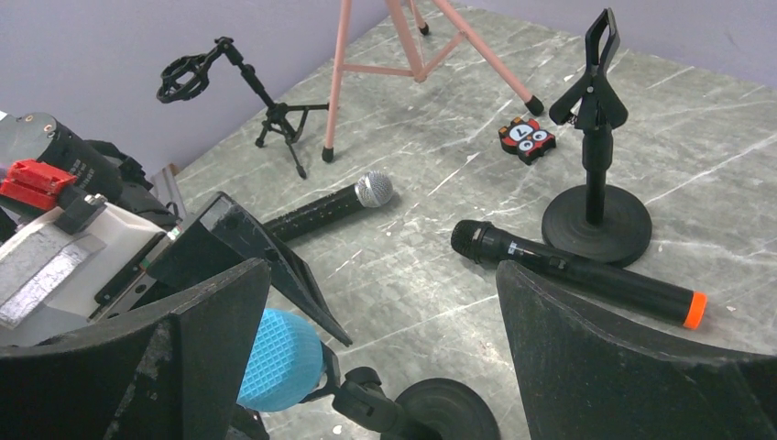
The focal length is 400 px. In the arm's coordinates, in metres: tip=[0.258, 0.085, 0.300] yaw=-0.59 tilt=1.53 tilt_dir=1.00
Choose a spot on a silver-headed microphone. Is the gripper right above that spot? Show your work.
Silver-headed microphone: pixel (330, 206)
Spot straight below the gripper: (501, 420)
Gap right in the picture ≈ -0.193 m
Gap up in the picture ≈ 0.283 m
Picture right, in the arm's axes = (cos(yaw), sin(yaw)) = (cos(-0.59), sin(-0.59)) = (0.831, -0.556)
Picture up, in the arm's axes = (-sin(yaw), cos(yaw)) = (0.556, 0.831)
Move = gap right * picture right + gap up * picture up = -0.193 * (0.831, -0.556) + 0.283 * (0.556, 0.831) = (-0.003, 0.342) m
New position = tip + move = (0.258, 0.085) + (-0.003, 0.342) = (0.255, 0.427) m
Distance to move = sqrt((-0.003)^2 + 0.342^2) = 0.342 m
Lined up (within 0.02 m)? 0.342 >= 0.02, so no
